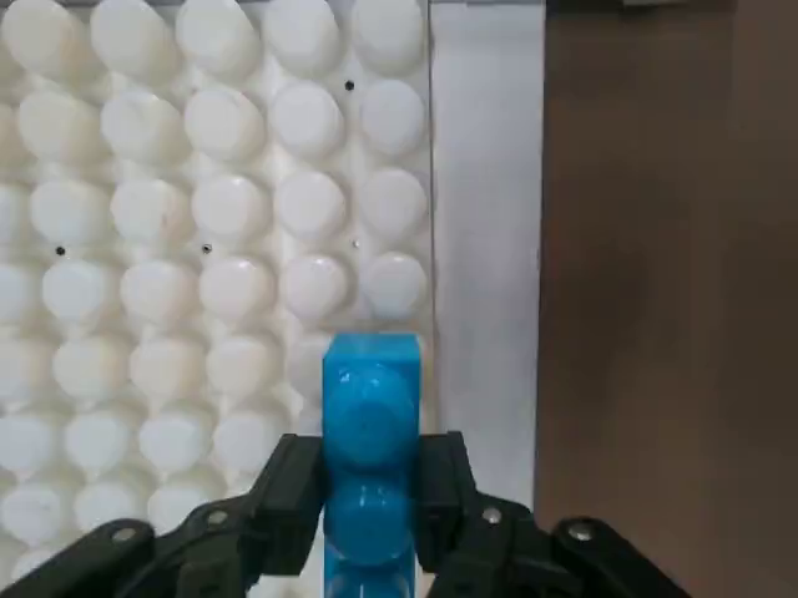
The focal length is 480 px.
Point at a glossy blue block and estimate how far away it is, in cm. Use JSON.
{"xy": [372, 370], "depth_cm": 12.8}
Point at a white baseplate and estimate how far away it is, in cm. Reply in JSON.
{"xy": [215, 161], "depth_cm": 18.7}
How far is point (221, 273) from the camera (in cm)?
18.7
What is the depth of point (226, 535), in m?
0.10
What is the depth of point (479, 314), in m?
0.21
